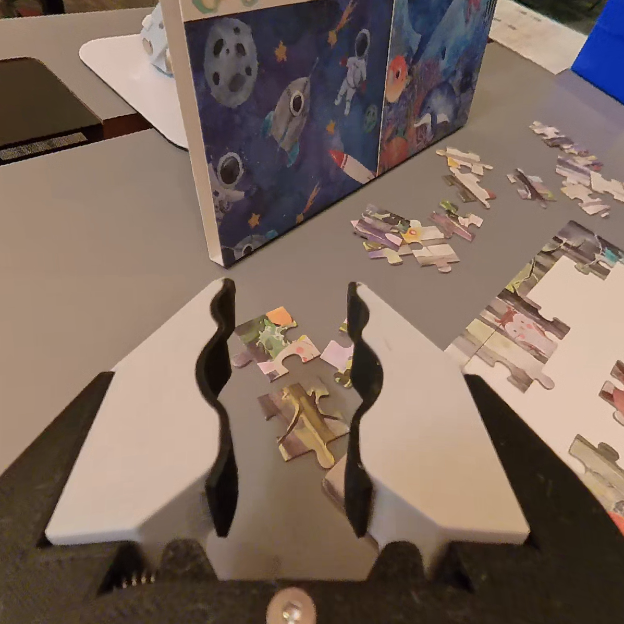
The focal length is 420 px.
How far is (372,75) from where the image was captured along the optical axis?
26.3cm

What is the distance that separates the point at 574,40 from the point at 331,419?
2.474 feet

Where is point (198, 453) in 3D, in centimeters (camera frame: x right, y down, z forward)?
(-2.0, 2.6, 7.3)

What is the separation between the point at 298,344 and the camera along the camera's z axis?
0.693 feet

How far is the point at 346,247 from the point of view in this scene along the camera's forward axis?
265mm

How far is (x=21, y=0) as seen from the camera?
1.829 meters

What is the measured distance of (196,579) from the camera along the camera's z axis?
54mm

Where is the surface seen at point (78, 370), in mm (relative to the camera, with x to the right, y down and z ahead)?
(-101, 26, 177)

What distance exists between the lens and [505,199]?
0.341 meters

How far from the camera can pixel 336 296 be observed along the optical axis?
237mm

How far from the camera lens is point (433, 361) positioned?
9.9 centimetres

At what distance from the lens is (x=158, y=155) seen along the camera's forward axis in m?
0.280

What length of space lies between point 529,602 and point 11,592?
68 millimetres

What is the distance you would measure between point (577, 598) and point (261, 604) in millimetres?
42

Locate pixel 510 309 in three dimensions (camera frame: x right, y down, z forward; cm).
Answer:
(12.1, 0.0, 26.3)
